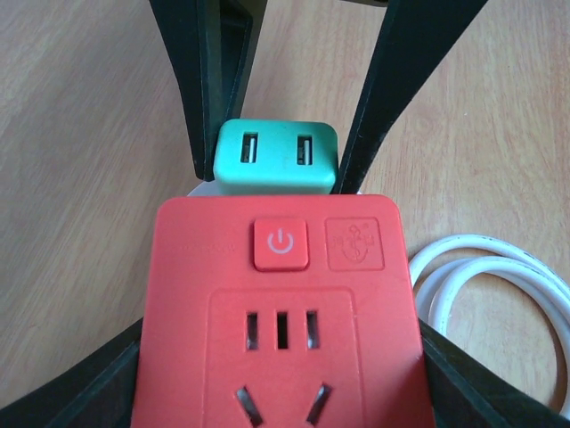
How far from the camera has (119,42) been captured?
227 millimetres

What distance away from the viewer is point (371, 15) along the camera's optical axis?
0.259 meters

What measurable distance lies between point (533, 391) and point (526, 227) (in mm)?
85

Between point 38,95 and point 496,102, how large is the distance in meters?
0.290

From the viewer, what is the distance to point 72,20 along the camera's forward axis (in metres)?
0.231

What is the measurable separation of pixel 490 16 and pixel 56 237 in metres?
0.335

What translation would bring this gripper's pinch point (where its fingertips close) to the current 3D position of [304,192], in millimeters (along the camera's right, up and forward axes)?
(6, 40, 15)

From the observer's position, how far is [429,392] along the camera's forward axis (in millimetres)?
73

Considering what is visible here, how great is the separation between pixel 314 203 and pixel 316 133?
0.040 m

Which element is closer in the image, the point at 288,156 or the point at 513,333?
the point at 288,156

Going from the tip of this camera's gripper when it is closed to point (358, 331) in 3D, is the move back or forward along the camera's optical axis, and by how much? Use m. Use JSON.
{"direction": "back", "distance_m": 0.022}

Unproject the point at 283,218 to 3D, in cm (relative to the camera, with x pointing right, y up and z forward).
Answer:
(0.0, -0.2, 8.0)

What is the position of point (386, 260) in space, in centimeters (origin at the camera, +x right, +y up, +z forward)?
(2.4, -1.1, 7.9)

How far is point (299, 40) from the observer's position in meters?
0.241

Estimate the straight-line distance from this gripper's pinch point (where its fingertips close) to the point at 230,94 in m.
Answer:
0.085

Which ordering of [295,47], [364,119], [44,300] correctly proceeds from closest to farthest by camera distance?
[364,119] < [44,300] < [295,47]

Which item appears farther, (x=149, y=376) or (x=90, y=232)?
(x=90, y=232)

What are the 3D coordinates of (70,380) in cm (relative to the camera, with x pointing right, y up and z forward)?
(-3.6, -2.9, 6.0)

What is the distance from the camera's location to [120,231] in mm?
175

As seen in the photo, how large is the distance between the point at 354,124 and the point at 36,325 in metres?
0.161

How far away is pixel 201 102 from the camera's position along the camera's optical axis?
10.4cm

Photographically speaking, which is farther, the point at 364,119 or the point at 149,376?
the point at 364,119

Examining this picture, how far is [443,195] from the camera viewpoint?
7.85 inches

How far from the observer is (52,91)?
0.206 metres

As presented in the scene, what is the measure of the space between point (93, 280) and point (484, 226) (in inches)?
8.13

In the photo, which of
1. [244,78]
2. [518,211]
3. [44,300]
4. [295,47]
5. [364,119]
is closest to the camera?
[364,119]

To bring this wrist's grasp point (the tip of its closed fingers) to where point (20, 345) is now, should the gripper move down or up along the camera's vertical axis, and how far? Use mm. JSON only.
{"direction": "down", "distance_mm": 25}
